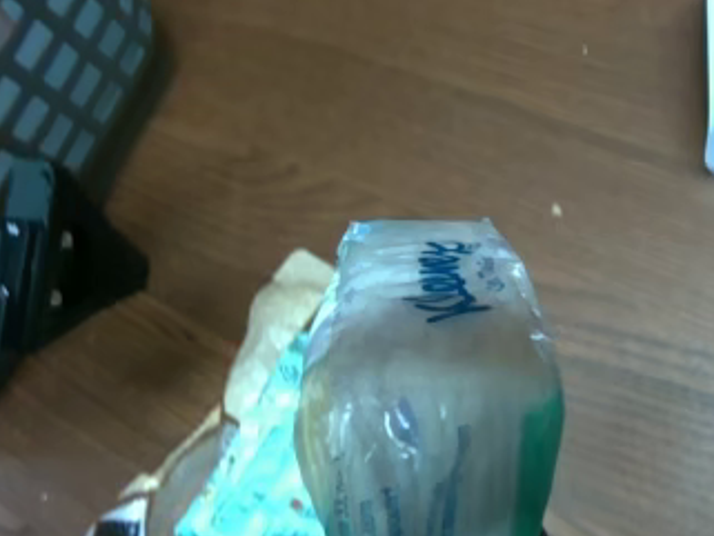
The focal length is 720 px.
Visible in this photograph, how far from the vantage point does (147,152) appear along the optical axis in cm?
54.5

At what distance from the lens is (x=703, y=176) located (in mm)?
397

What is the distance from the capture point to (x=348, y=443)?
68 mm

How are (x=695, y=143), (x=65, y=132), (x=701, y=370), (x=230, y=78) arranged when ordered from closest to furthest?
(x=701, y=370) < (x=695, y=143) < (x=65, y=132) < (x=230, y=78)

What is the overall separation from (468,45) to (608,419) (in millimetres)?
259

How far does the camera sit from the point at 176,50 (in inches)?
22.20

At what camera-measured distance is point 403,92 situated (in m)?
0.48

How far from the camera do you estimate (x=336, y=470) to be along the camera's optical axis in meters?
0.07

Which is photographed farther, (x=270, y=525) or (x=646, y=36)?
(x=646, y=36)

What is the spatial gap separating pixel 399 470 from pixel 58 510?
482 millimetres

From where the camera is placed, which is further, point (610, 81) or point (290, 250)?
point (290, 250)

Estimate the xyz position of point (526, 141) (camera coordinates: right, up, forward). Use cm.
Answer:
(10.6, 8.0, 44.3)

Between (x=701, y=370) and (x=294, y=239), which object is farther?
(x=294, y=239)

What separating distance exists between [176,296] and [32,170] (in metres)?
0.24

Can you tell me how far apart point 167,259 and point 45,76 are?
13.4 centimetres

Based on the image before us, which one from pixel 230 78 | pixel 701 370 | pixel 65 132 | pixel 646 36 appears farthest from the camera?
pixel 230 78

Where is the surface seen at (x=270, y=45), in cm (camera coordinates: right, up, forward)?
(-6.0, 16.0, 53.5)

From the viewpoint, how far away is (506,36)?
18.50 inches

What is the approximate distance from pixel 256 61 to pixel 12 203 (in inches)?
11.88

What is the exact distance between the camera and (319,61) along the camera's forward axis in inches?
20.33

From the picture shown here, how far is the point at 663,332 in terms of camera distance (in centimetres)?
38.1

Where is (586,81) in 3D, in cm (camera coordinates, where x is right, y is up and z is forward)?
(14.5, 11.8, 44.0)
